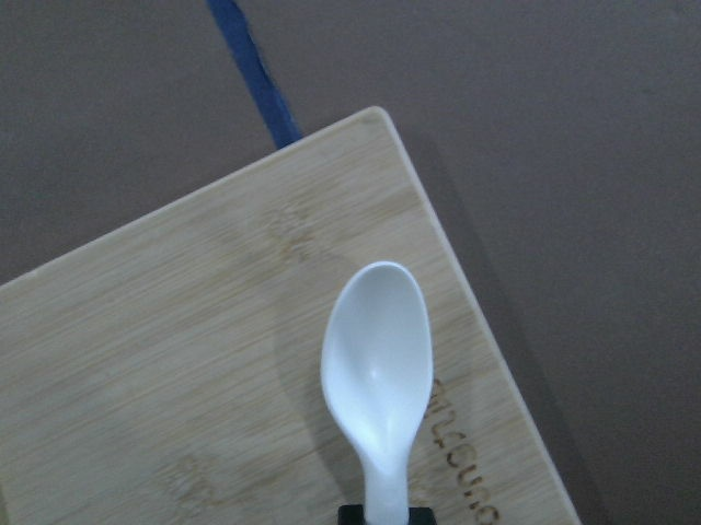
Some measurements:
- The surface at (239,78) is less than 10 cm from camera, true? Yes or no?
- No.
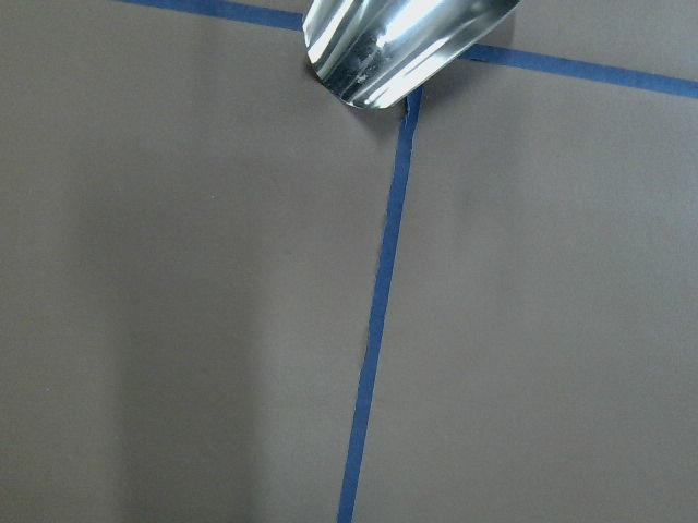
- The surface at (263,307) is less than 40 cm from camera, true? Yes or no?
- Yes.
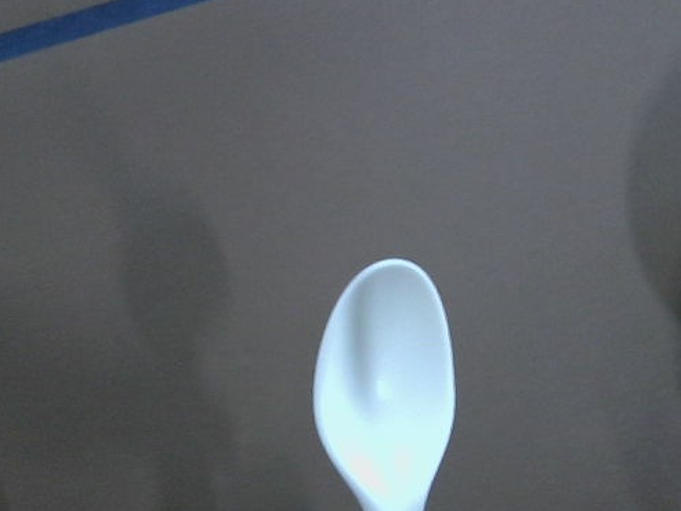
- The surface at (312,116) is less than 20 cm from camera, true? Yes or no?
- No.
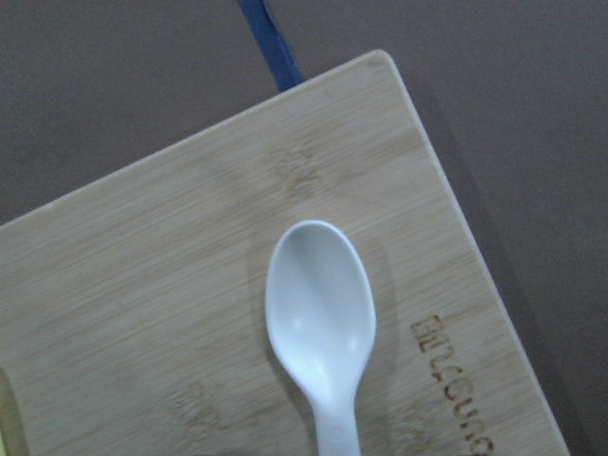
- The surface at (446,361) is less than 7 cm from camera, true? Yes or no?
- No.
